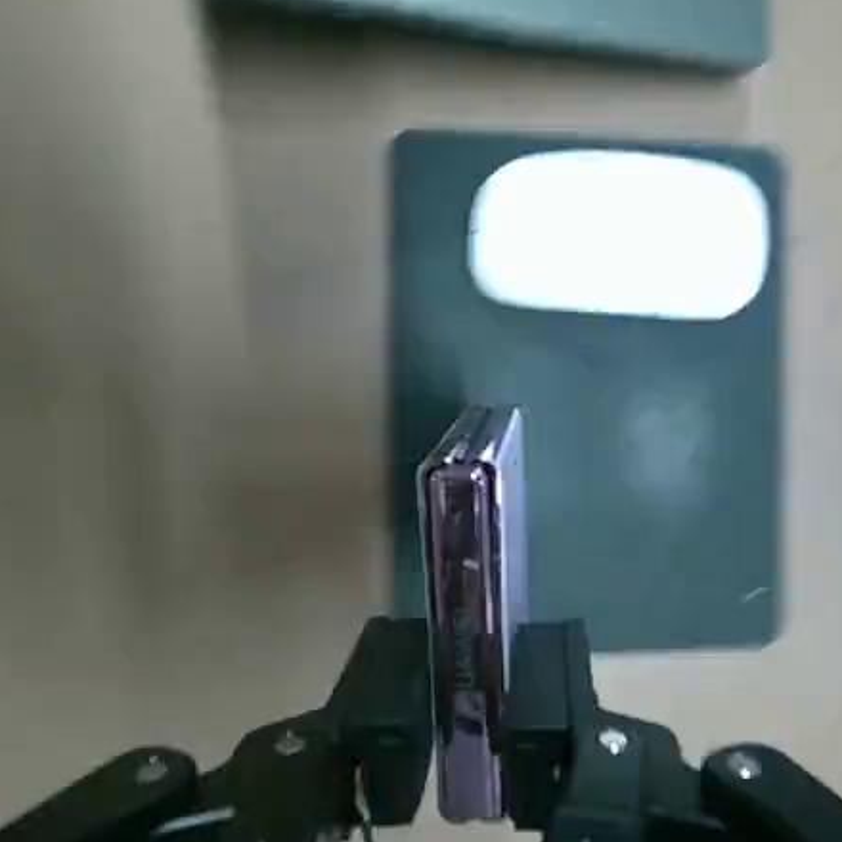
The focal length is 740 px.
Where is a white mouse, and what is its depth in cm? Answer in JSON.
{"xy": [619, 236], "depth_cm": 28.0}
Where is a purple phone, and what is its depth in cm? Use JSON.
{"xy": [471, 573], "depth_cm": 12.1}
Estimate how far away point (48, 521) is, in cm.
27.3
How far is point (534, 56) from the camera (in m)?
0.296
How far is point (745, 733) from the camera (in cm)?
31.4
